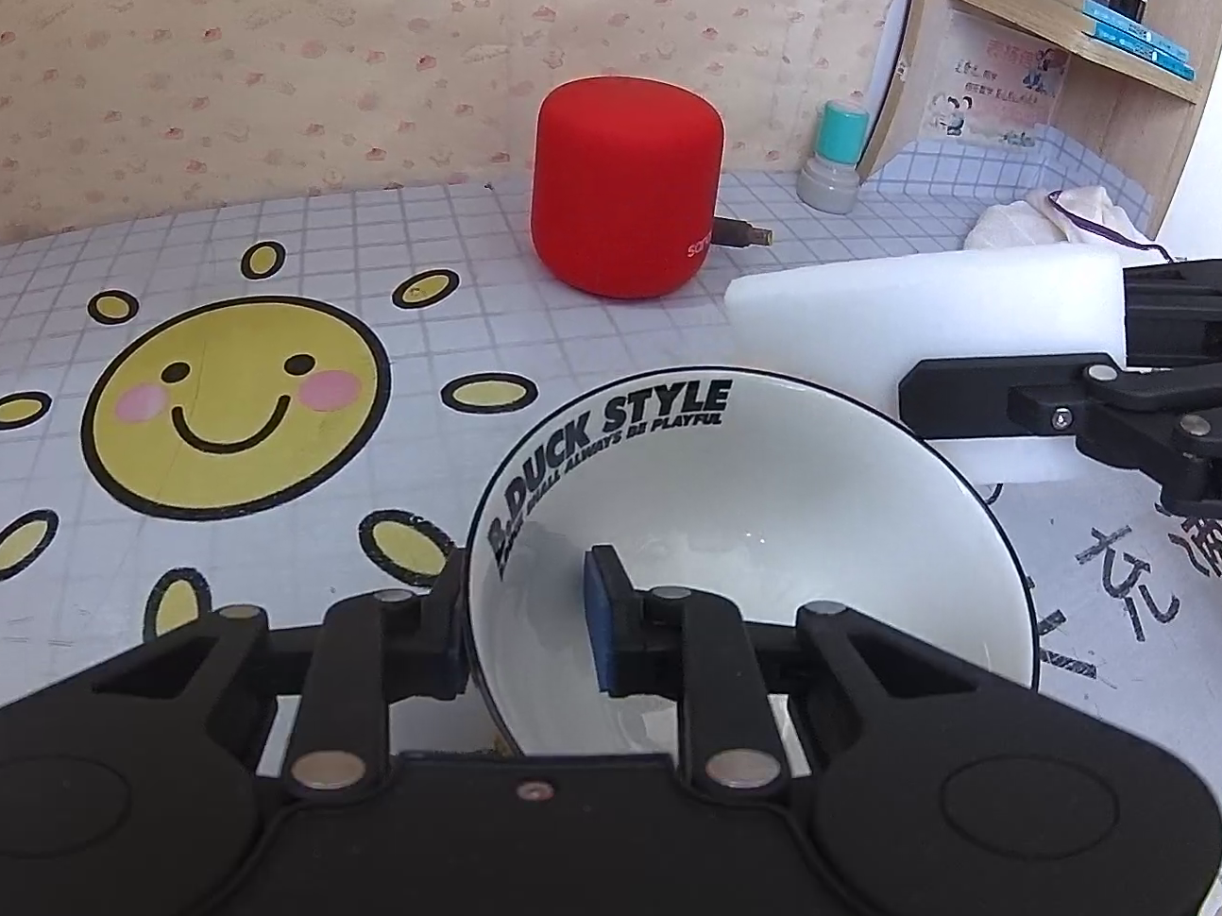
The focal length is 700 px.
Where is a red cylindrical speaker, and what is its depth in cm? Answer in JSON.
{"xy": [625, 153], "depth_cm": 24.6}
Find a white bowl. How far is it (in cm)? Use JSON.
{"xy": [799, 499], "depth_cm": 16.1}
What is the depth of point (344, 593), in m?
0.184
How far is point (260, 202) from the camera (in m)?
0.349
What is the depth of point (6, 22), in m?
0.236
